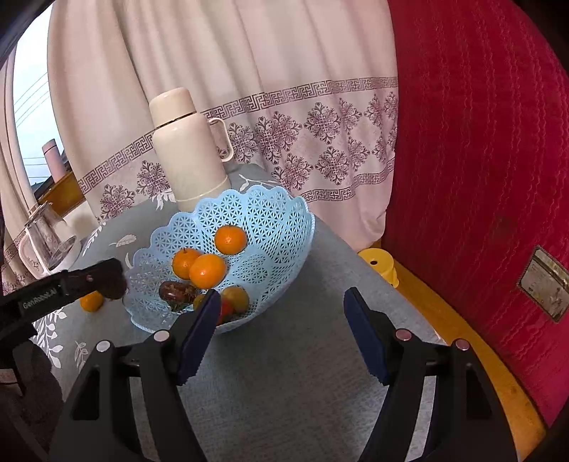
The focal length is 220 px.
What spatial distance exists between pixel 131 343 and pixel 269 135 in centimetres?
58.6

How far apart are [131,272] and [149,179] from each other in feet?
1.594

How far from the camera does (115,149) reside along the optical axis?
1.582 ft

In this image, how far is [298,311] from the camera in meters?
0.180

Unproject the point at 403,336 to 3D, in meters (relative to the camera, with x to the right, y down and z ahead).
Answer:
(0.047, 0.039, 0.068)

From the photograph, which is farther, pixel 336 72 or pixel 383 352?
pixel 336 72

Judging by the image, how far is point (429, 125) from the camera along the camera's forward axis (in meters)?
0.652

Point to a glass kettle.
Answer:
[44, 242]

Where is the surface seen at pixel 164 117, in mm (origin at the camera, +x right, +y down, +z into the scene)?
(-217, -214, 318)

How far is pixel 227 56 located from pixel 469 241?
3.452 ft

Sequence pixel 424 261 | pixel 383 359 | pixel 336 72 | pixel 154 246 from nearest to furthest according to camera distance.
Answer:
1. pixel 383 359
2. pixel 154 246
3. pixel 336 72
4. pixel 424 261

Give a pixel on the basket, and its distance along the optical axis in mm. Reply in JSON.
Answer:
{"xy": [270, 227], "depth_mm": 268}

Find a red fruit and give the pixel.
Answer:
(225,308)

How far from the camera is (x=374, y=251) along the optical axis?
1025 mm

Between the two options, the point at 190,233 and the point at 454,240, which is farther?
the point at 454,240

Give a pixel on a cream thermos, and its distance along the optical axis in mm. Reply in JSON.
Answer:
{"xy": [187, 153], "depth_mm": 356}

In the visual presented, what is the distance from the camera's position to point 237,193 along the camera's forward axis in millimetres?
292

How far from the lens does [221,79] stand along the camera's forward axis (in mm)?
512

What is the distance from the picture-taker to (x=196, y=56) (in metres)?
0.440

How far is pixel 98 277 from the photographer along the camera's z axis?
0.125 metres

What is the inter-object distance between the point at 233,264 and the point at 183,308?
8.1 cm
